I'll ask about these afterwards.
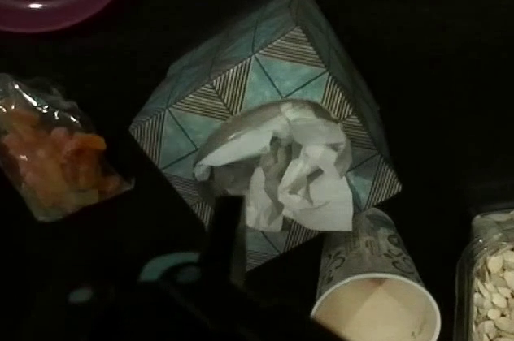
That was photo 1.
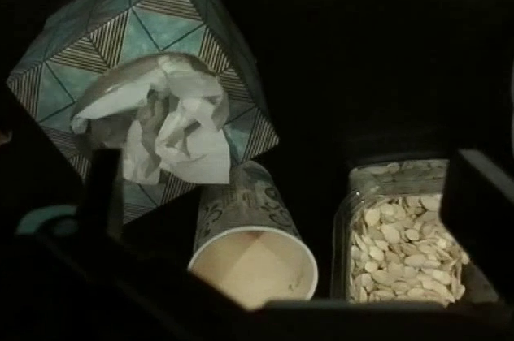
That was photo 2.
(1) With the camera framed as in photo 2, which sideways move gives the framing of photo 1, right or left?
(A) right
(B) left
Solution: (B) left
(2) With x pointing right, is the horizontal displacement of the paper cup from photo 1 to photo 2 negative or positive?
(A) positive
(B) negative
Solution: (B) negative
